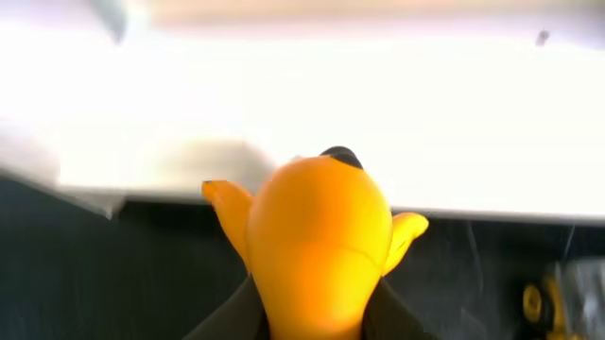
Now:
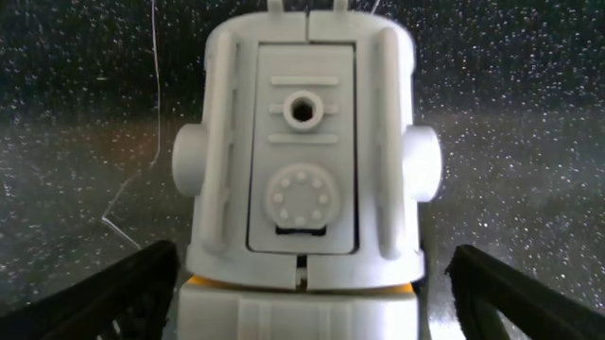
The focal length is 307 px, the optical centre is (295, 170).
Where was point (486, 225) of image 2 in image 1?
out of view
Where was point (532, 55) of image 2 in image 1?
out of view
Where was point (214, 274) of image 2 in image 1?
moved
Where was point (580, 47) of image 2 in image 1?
out of view
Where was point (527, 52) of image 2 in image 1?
out of view
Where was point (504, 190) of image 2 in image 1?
out of view
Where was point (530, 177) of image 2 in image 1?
out of view
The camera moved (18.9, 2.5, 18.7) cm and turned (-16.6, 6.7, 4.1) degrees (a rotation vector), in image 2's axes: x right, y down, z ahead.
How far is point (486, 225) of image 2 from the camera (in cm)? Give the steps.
In image 1: out of view, so can't triangulate
Depth by eye: about 11.5 cm
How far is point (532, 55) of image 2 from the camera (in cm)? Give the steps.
In image 1: out of view, so can't triangulate
Depth by eye: about 12.7 cm
